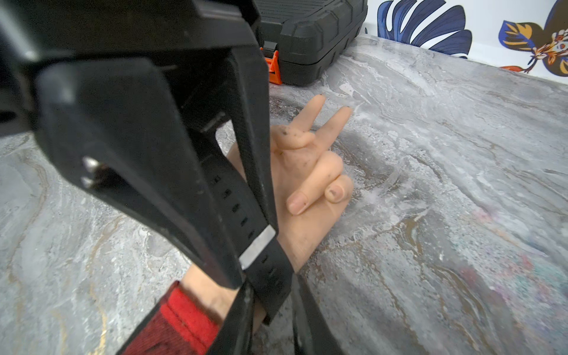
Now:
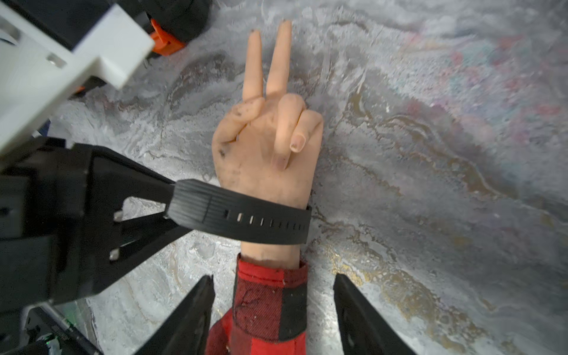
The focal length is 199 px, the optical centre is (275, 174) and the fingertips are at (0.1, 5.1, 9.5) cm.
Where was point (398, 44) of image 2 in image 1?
[468, 211]
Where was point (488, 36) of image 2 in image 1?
[562, 266]
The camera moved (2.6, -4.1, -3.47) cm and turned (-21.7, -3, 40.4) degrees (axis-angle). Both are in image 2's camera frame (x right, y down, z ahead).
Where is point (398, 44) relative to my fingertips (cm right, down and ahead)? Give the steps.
In image 1: (468, 211)
Lens distortion: small, but non-square pixels can throw off triangulation
Estimated depth ≈ 18.2 cm
Right of the camera ≈ 11.4 cm
Down from the camera ≈ -11.1 cm
From the fingertips = (right, down, depth) - fingertips = (11.4, -11.1, 18.2) - (0.1, 5.1, 9.5) = (11.3, -16.2, 8.7) cm
Between the fingers? no
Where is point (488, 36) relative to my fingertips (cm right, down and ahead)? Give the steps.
In image 1: (562, 266)
Lens distortion: small
Without the rotation = (562, 266) rotated by (21.7, 3, -40.4) degrees = (591, -50)
Parallax in x = 591 - 488 = 103 px
Pixels from centre = 591 - 275 = 316 px
Depth = (focal length × move right - pixels from centre × move ahead) / parallax = (199 × 2.6 - 316 × (-3.47)) / 103 = (517.4 - (-1096.52)) / 103 = 1613.92 / 103 = 15.7 cm
Right of the camera ≈ 17.0 cm
Down from the camera ≈ -10.2 cm
From the fingertips = (right, down, depth) - fingertips = (17.0, -10.2, 15.7) - (0.1, 5.1, 9.5) = (16.9, -15.3, 6.2) cm
Between the fingers? no
